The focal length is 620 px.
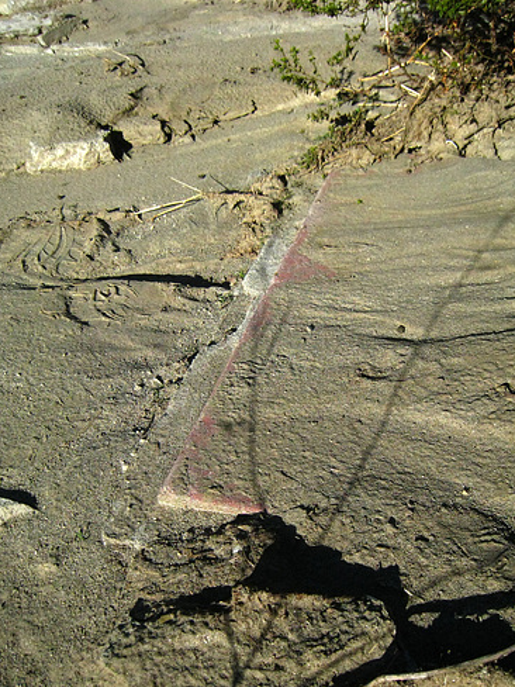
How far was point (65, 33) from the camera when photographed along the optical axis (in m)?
7.45

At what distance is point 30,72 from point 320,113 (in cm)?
379

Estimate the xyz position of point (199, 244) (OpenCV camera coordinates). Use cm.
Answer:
(-37, -64, 411)

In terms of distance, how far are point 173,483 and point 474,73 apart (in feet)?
10.9

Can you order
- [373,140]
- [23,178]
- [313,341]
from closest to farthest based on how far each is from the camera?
[313,341] → [373,140] → [23,178]

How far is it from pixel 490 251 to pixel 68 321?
7.51 feet

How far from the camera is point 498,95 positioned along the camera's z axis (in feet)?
13.5

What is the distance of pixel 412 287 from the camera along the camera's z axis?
303cm

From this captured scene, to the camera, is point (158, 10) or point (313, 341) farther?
point (158, 10)

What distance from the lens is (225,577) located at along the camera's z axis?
2.00 metres

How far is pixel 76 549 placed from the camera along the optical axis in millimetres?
2384

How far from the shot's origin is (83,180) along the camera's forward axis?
5.06 metres

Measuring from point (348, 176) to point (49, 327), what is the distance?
2089 mm

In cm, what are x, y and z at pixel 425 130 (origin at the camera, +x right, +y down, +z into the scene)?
(112, -142, 422)

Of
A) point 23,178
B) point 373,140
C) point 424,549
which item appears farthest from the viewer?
point 23,178

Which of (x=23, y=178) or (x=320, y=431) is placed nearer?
(x=320, y=431)

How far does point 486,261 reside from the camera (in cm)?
306

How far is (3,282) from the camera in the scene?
401 centimetres

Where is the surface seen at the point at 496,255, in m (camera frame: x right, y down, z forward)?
(1.18, -0.43, 3.07)

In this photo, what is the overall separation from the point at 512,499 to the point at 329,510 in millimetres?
616

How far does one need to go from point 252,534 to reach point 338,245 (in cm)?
186

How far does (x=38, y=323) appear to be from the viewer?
3570 millimetres

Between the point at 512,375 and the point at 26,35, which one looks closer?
the point at 512,375
